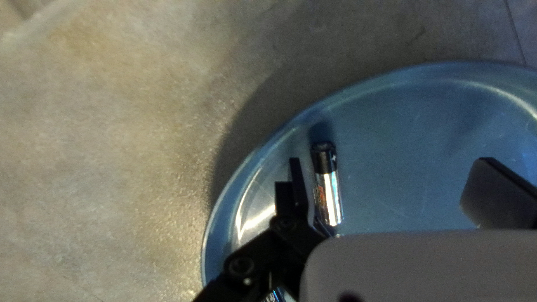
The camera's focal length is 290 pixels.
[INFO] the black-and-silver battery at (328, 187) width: 1.2 cm
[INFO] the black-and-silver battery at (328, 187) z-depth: 16.9 cm
